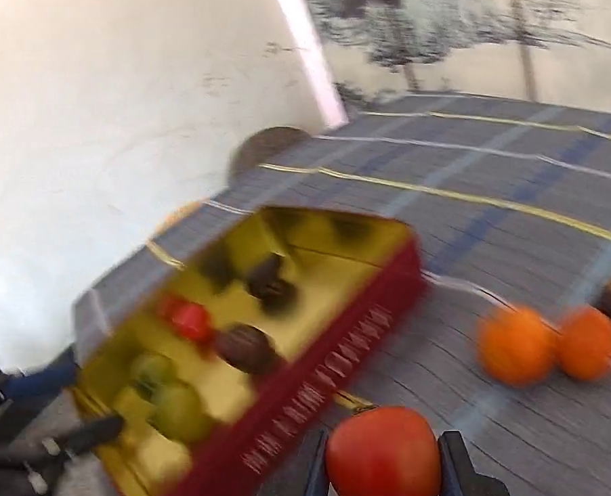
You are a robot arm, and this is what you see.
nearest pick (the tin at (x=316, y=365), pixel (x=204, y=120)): the tin at (x=316, y=365)
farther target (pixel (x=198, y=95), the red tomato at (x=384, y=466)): pixel (x=198, y=95)
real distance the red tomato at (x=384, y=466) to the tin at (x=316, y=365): 12.3 centimeters
